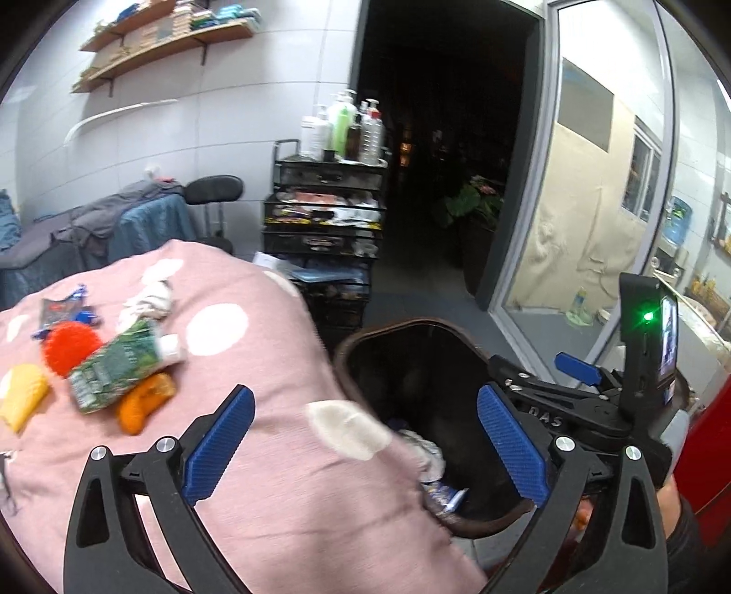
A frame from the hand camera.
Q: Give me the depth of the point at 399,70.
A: About 216.5 cm.
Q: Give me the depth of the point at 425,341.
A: About 42.9 cm.
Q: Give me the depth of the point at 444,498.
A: About 39.0 cm.
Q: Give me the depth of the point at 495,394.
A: About 9.6 cm.
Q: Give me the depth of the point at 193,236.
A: About 114.9 cm.
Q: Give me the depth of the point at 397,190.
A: About 335.1 cm.
